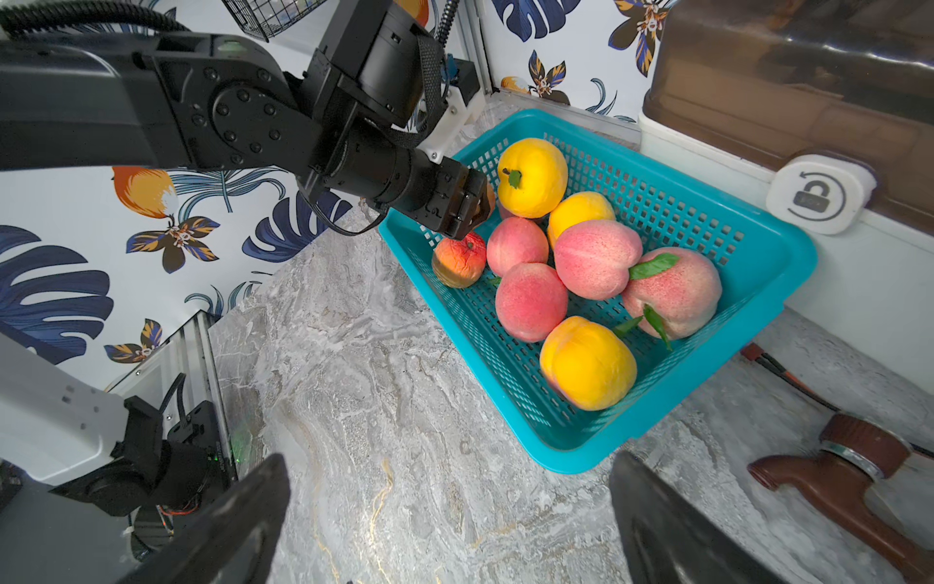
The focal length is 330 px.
Question: How deep is the brown tap relative to the fingertips, in the gripper's pointing direction? (in cm) Roughly is fine. Write numbers in words.
Answer: Nine centimetres

Question: From the wrist camera, does the brown tap show up left or right of the gripper?
Answer: Right

Question: Along the gripper frame's vertical axis, how far is the brown tap from where the gripper points? (in cm) Roughly is fine. Write numbers in words.
Answer: Thirteen centimetres down

Question: Distance the end effector must still advance to draw level with the basket seen at column 763, row 256? (in cm) Roughly is fine. Write numbers in words.
Answer: Nineteen centimetres

Question: Sideways move to line up with the basket seen at column 763, row 256, please. (in cm) Roughly is fine. Write numbers in words.
Answer: Twenty-five centimetres right

